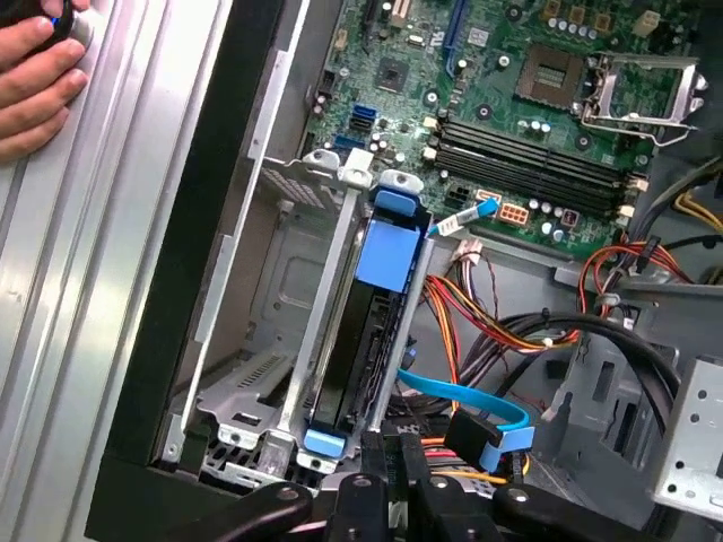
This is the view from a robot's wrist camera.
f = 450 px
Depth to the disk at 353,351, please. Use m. ~0.191 m
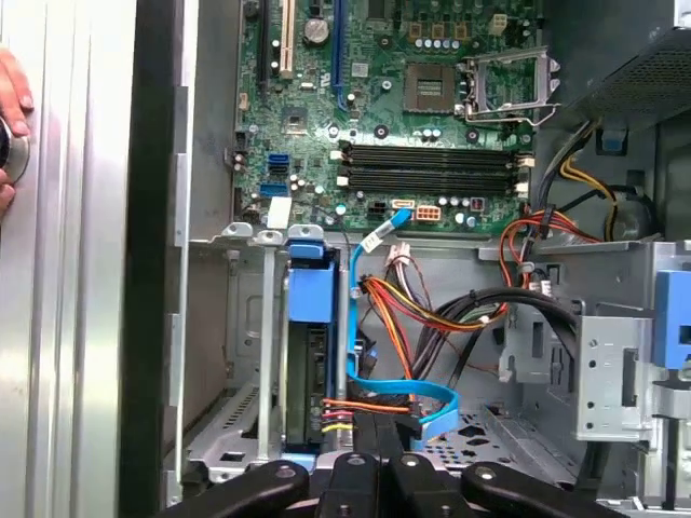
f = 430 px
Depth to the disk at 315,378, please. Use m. ~0.216 m
